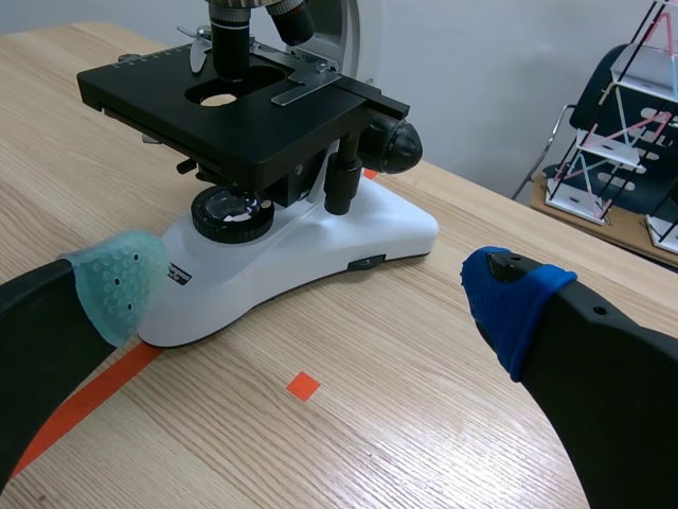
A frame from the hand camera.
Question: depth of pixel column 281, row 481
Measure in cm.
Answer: 27.2 centimetres

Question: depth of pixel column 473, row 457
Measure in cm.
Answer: 30.5 centimetres

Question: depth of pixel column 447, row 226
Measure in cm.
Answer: 50.2 centimetres

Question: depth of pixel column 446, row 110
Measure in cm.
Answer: 135.0 centimetres

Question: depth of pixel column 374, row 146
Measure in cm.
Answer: 32.8 centimetres

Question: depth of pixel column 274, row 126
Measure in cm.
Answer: 23.1 centimetres

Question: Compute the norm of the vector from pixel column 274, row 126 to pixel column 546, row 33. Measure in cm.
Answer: 128.2 centimetres

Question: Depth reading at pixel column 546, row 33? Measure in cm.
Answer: 119.5 centimetres

